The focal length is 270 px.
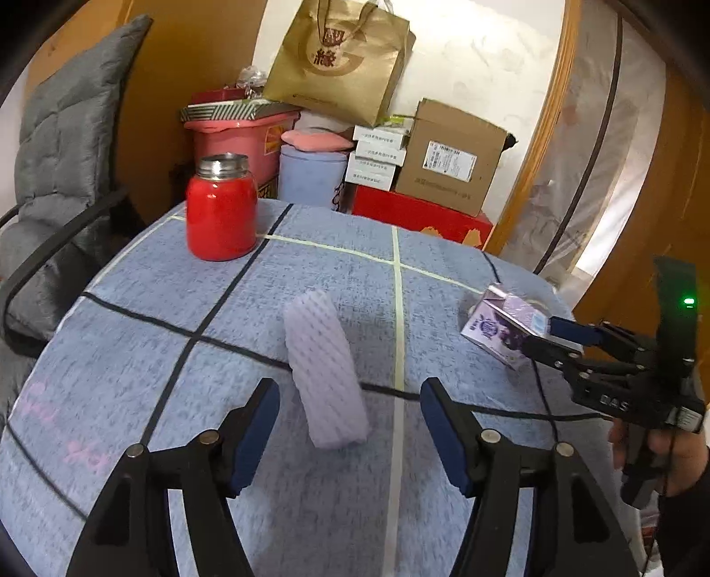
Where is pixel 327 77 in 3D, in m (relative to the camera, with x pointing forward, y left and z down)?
(0.440, 0.054, -0.515)

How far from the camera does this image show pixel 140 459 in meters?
0.055

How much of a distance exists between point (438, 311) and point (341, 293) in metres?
0.099

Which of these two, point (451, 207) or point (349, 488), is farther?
point (451, 207)

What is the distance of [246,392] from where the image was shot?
16.3 centimetres

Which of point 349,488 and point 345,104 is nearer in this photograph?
point 349,488

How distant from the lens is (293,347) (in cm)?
18.2

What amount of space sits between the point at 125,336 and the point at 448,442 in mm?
231

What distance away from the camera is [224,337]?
190mm

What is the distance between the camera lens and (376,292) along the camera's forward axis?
0.267m

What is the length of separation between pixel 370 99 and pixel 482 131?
283 mm

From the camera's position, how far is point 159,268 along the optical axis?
0.226 meters

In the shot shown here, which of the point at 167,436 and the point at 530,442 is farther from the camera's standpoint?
the point at 530,442

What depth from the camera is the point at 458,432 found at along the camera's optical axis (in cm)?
7.7

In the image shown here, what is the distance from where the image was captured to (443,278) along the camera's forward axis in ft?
1.029

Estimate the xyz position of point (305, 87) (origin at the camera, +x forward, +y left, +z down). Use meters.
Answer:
(0.469, 0.108, -0.515)

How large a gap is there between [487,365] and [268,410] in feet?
0.663
